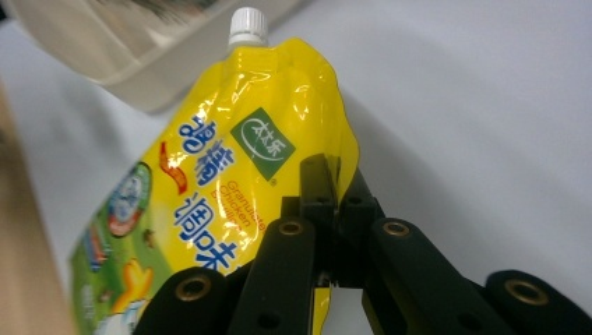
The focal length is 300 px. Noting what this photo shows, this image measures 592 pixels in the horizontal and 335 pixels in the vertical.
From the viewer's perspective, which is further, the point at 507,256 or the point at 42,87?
the point at 42,87

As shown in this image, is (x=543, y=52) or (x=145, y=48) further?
(x=145, y=48)

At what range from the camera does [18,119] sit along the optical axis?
0.285 m

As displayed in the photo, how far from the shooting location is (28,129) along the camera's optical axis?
276 mm

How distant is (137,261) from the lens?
0.482ft

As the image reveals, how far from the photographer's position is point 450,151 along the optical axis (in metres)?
0.187

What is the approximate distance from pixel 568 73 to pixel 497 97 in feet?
0.149

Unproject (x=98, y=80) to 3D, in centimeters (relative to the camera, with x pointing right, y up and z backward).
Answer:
(-13.2, 5.8, -20.2)

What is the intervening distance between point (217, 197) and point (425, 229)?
0.119 meters

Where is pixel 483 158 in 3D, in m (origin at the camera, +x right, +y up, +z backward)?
(0.113, 0.005, -0.181)

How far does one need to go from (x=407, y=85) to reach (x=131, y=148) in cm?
21.5

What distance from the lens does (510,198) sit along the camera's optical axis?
0.169 metres

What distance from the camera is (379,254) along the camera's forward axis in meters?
0.067

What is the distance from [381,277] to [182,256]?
3.23 inches

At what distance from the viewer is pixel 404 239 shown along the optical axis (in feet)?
0.224

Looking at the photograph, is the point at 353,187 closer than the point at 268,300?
No

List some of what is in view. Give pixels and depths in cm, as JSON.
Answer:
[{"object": "white cap", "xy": [249, 25], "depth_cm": 16.1}]

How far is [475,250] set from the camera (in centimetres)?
16.2
